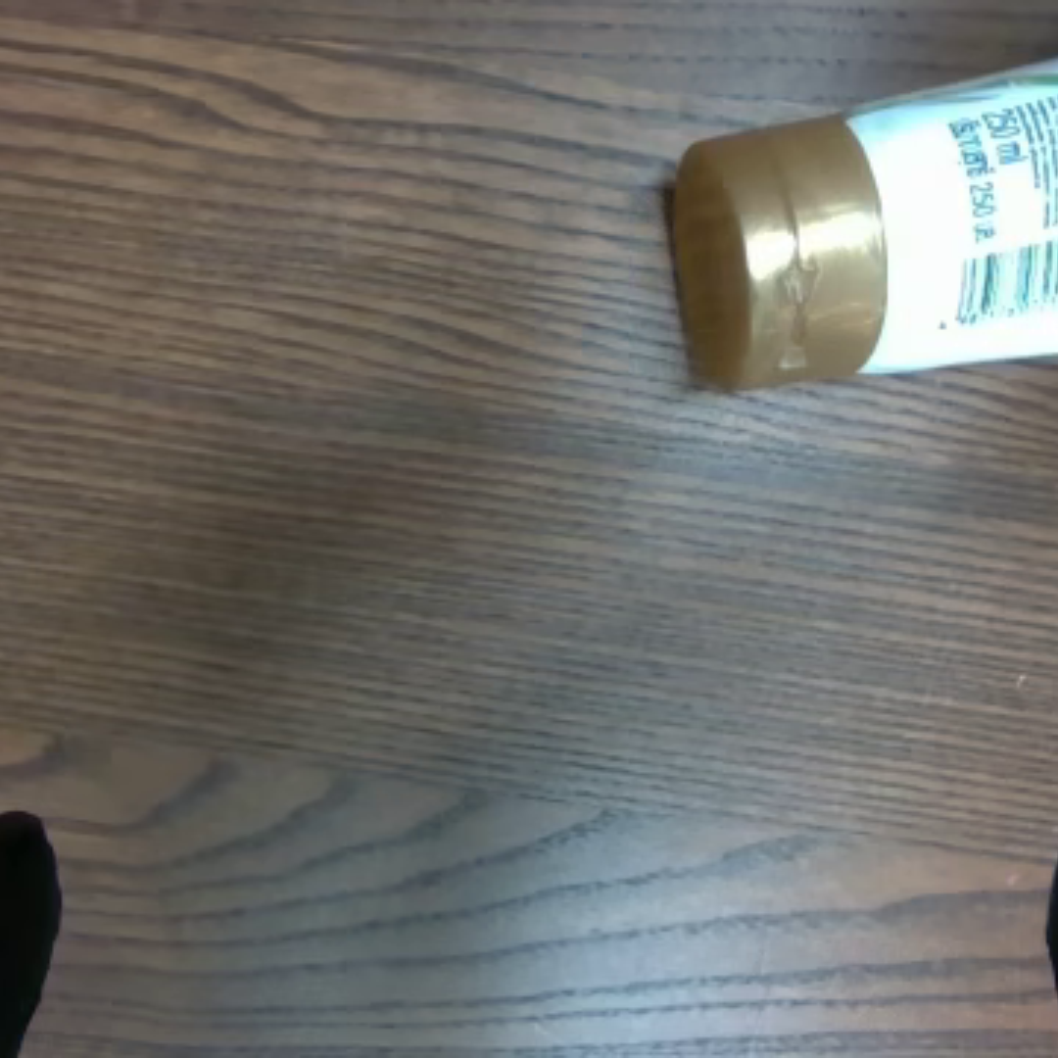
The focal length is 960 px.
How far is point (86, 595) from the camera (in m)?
0.226
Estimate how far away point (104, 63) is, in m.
0.206
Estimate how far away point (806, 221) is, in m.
0.162
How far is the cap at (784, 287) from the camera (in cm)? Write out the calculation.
True span ≈ 4.4 cm
Opposite edges: (764, 131), (797, 379)
Apparent span = √((797 - 764)² + (379 - 131)²) = 250 px
Distance = focal length × true span / apparent span = 960 × 4.4 / 250 = 16.9 cm
